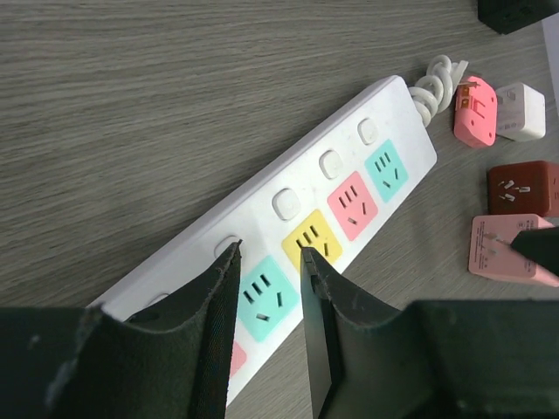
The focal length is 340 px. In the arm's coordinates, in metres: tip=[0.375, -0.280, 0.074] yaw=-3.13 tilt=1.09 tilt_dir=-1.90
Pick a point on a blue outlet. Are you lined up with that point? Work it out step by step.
Blue outlet: pixel (268, 297)
Where the gripper would land if lowered straight down: (218, 252)
Offset right in the picture ≈ 0.017 m
Offset up in the picture ≈ -0.023 m
Picture right, in the arm's axes = (cos(yaw), sin(yaw)) = (cos(-3.13), sin(-3.13)) = (-1.000, -0.012)
Picture up, in the arm's axes = (-sin(yaw), cos(yaw)) = (0.012, -1.000)
Move = offset right × picture right + offset up × picture up = 0.017 × (-1.000, -0.012) + (-0.023) × (0.012, -1.000) = (-0.017, 0.023) m
Target = tip + move = (0.375, -0.280) + (-0.017, 0.023) = (0.358, -0.257) m
Distance to move = √((-0.017)² + 0.023²) = 0.029 m
Lined up (within 0.02 m)? 0.029 ≥ 0.02, so no
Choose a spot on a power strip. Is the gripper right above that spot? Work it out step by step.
Power strip: pixel (325, 196)
Where the gripper would land if lowered straight down: (218, 252)
Offset right in the picture ≈ 0.054 m
Offset up in the picture ≈ 0.032 m
Picture right, in the arm's axes = (cos(yaw), sin(yaw)) = (cos(-3.13), sin(-3.13)) = (-1.000, -0.012)
Picture up, in the arm's axes = (-sin(yaw), cos(yaw)) = (0.012, -1.000)
Move = offset right × picture right + offset up × picture up = 0.054 × (-1.000, -0.012) + 0.032 × (0.012, -1.000) = (-0.054, -0.033) m
Target = tip + move = (0.375, -0.280) + (-0.054, -0.033) = (0.321, -0.313) m
Distance to move = √((-0.054)² + (-0.033)²) = 0.063 m
Lined up (within 0.02 m)? 0.063 ≥ 0.02, so no
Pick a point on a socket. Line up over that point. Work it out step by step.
Socket: pixel (352, 204)
Where the gripper would land if lowered straight down: (218, 252)
Offset right in the picture ≈ 0.077 m
Offset up in the picture ≈ 0.029 m
Picture right, in the arm's axes = (cos(yaw), sin(yaw)) = (cos(-3.13), sin(-3.13)) = (-1.000, -0.012)
Picture up, in the arm's axes = (-sin(yaw), cos(yaw)) = (0.012, -1.000)
Move = offset right × picture right + offset up × picture up = 0.077 × (-1.000, -0.012) + 0.029 × (0.012, -1.000) = (-0.077, -0.030) m
Target = tip + move = (0.375, -0.280) + (-0.077, -0.030) = (0.298, -0.310) m
Distance to move = √((-0.077)² + (-0.030)²) = 0.083 m
Lined up already (within 0.02 m)? 0.083 ≥ 0.02, so no
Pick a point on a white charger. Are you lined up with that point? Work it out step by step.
White charger: pixel (521, 109)
Where the gripper would land if lowered straight down: (218, 252)
Offset right in the picture ≈ 0.336 m
Offset up in the picture ≈ 0.152 m
Picture right, in the arm's axes = (cos(yaw), sin(yaw)) = (cos(-3.13), sin(-3.13)) = (-1.000, -0.012)
Picture up, in the arm's axes = (-sin(yaw), cos(yaw)) = (0.012, -1.000)
Move = offset right × picture right + offset up × picture up = 0.336 × (-1.000, -0.012) + 0.152 × (0.012, -1.000) = (-0.334, -0.156) m
Target = tip + move = (0.375, -0.280) + (-0.334, -0.156) = (0.041, -0.436) m
Distance to move = √((-0.334)² + (-0.156)²) = 0.369 m
Lined up (within 0.02 m)? 0.369 ≥ 0.02, so no
